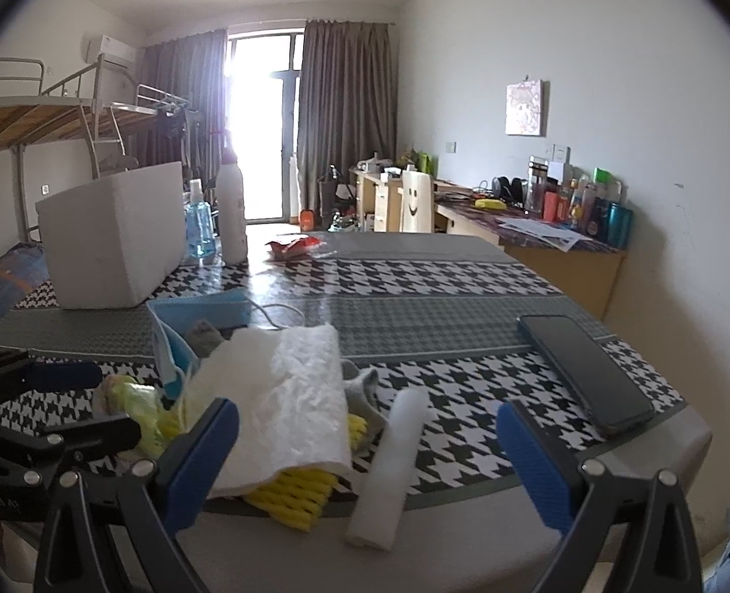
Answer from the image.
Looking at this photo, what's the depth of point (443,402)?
20.6 centimeters.
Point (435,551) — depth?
10.9 centimeters.
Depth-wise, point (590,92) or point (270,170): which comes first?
Point (590,92).
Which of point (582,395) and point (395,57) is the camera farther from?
Point (395,57).
